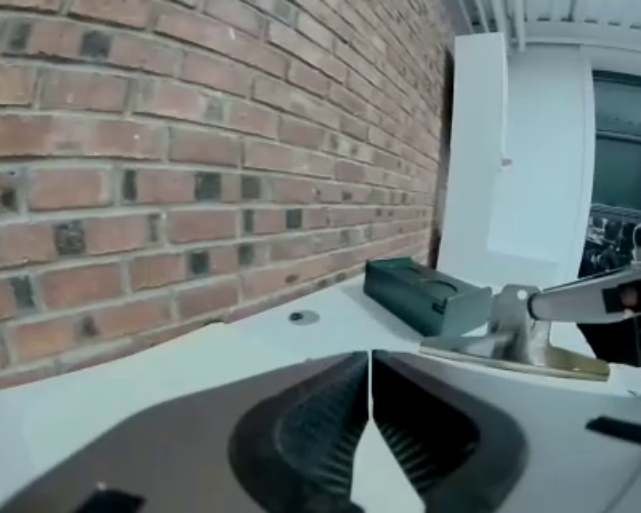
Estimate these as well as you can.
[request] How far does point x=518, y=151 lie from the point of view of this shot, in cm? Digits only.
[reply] 170.4
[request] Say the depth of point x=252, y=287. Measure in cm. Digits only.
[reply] 46.3
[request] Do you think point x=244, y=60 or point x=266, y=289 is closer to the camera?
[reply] point x=244, y=60
